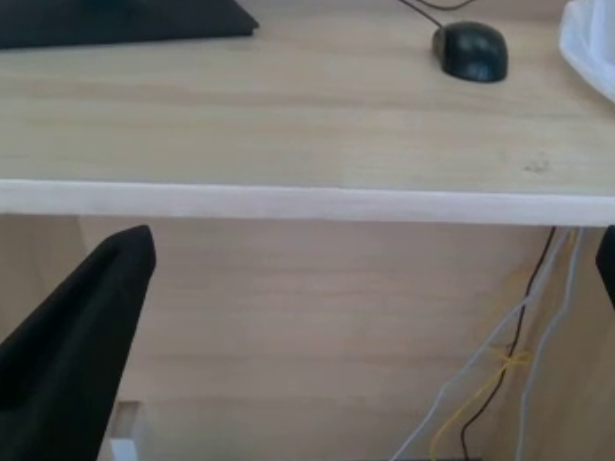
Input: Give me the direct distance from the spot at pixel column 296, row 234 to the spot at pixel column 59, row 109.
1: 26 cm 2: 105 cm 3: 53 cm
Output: 3
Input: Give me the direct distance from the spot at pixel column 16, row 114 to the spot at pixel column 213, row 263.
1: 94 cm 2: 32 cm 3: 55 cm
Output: 3
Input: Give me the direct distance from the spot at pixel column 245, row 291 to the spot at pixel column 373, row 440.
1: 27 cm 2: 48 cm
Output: 2
